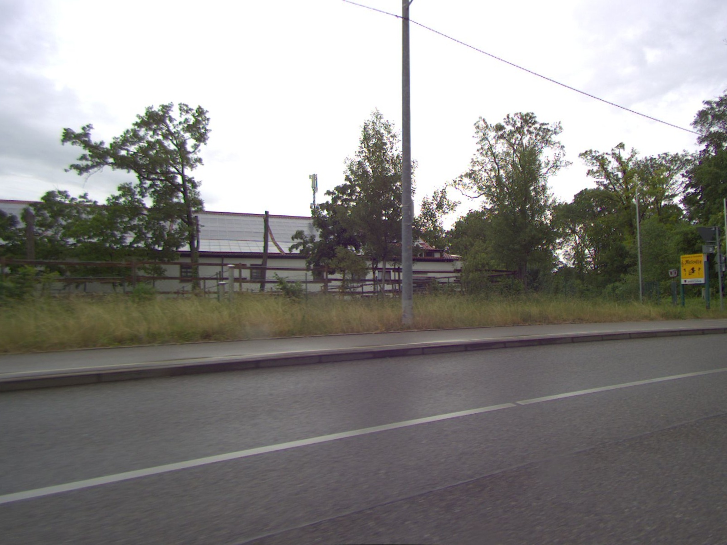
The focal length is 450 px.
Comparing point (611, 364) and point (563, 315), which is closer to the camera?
point (611, 364)

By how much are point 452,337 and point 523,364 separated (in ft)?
7.51

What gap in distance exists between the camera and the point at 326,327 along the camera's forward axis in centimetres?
1091

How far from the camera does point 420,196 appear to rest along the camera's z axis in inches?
740

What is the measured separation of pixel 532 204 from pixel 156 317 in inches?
720

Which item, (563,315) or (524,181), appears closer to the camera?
(563,315)

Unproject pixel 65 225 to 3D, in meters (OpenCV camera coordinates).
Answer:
(-23.63, -3.60, 37.00)

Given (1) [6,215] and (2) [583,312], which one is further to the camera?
(1) [6,215]

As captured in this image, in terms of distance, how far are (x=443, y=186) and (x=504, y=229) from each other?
4465 millimetres

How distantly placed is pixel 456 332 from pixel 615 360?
3626mm

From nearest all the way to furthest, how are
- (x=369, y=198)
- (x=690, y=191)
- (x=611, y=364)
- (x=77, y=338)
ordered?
1. (x=611, y=364)
2. (x=77, y=338)
3. (x=369, y=198)
4. (x=690, y=191)

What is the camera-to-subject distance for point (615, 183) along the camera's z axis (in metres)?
54.2

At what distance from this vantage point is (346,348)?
7.67 m

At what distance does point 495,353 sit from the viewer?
7.99 meters

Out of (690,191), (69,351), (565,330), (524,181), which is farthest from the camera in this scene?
(690,191)

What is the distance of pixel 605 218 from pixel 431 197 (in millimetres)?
63696

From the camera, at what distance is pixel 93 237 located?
41.3m

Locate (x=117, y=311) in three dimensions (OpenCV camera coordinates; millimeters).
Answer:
(-5326, 809, 10016)

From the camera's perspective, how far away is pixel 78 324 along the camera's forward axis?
29.3 ft

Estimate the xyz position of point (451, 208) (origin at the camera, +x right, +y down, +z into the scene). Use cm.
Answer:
(373, -259, 1875)

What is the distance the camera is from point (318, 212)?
111 feet

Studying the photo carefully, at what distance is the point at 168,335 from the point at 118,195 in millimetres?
36610

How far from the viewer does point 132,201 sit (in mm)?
38393
